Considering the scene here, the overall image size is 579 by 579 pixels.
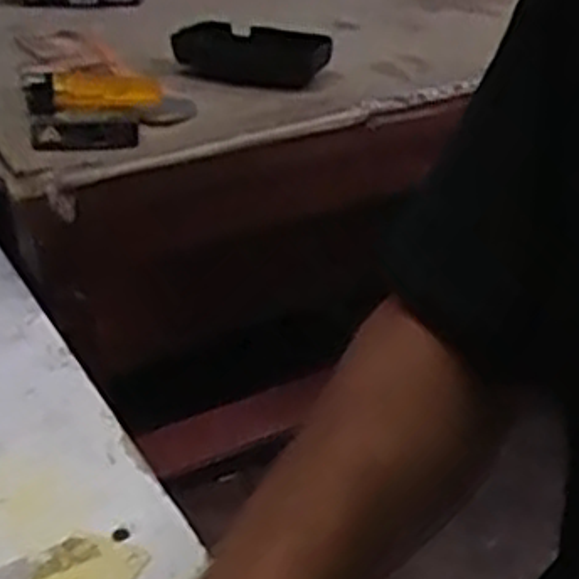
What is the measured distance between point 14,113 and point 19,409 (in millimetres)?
211

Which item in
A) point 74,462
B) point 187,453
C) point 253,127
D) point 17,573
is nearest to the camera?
point 17,573

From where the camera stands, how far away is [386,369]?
0.411 meters

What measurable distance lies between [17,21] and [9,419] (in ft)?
1.418

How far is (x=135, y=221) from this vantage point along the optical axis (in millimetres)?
669

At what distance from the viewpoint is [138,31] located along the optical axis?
806mm

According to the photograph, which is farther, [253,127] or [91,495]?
[253,127]

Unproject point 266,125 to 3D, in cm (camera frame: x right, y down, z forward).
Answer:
(-1.4, -10.2, 64.1)

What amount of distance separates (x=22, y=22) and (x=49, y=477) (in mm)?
477

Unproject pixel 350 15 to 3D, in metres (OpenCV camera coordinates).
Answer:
(0.052, -0.227, 0.856)

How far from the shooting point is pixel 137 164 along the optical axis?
61.0 centimetres

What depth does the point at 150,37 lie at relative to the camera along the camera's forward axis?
79.3 cm

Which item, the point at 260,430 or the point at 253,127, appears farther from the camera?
the point at 260,430

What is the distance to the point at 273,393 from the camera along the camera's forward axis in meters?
1.203

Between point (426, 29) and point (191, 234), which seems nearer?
point (191, 234)

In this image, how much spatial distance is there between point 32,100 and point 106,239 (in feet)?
0.310

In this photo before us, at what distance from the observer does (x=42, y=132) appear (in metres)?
0.598

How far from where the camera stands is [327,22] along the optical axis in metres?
0.838

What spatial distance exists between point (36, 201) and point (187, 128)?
0.107 meters

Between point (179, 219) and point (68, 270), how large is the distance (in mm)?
91

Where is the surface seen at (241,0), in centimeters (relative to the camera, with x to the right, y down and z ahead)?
(-4.0, -24.4, 88.1)

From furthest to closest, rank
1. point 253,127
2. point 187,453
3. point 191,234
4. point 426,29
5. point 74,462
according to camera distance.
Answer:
point 187,453 → point 426,29 → point 191,234 → point 253,127 → point 74,462

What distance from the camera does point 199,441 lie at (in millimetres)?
1142
